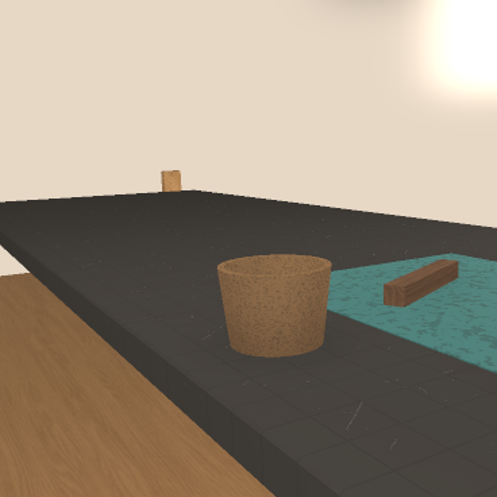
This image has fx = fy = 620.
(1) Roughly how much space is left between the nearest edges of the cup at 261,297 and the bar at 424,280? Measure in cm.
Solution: ~8.5 cm.
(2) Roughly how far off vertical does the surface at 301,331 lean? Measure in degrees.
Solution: ~7 deg.
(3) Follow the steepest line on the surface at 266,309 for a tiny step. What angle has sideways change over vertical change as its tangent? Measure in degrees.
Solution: ~7 deg.
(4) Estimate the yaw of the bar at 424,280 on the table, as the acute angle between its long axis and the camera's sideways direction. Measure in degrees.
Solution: ~52 deg.
